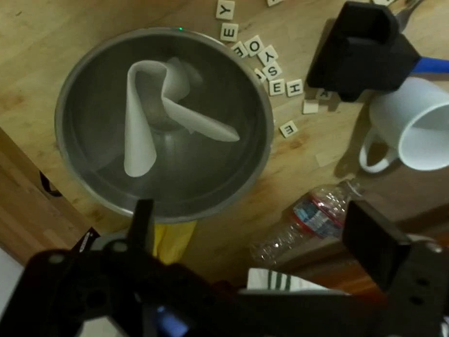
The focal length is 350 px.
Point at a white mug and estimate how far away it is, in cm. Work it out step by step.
Location: (434, 131)
Edges: (419, 78), (422, 171)
Size in the image = √((422 − 419)² + (171 − 78)²) = 93 px
Physical size ≈ 10.4 cm
Depth = focal length × physical size ÷ size in the image = 350 × 10.4 ÷ 93 = 39.1 cm
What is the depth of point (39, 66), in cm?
43.0
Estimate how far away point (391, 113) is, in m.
0.394
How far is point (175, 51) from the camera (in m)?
0.408
